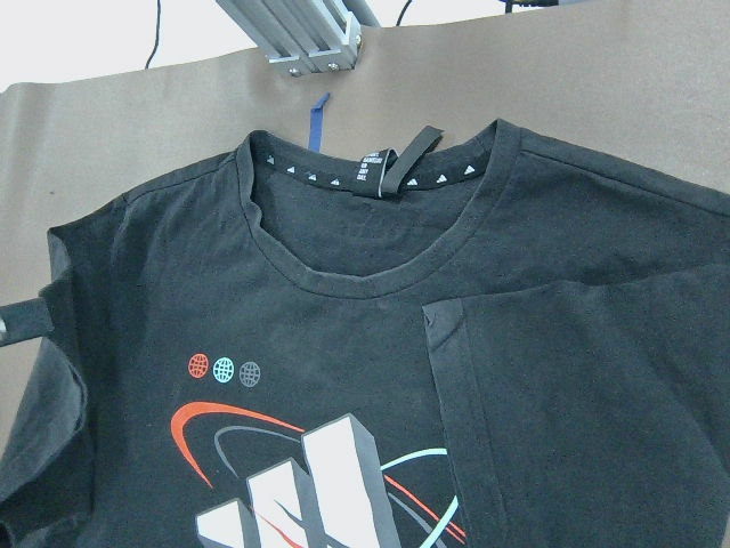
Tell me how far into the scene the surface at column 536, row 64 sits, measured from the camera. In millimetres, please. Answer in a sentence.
The estimated depth of the surface at column 536, row 64 from the camera is 341 mm.
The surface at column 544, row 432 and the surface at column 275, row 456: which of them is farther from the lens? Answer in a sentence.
Between the surface at column 544, row 432 and the surface at column 275, row 456, the more distant from the lens is the surface at column 275, row 456.
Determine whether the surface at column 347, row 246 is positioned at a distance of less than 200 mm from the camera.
No
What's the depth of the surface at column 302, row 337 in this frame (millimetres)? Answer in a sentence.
Seen from the camera, the surface at column 302, row 337 lies at a depth of 365 mm.
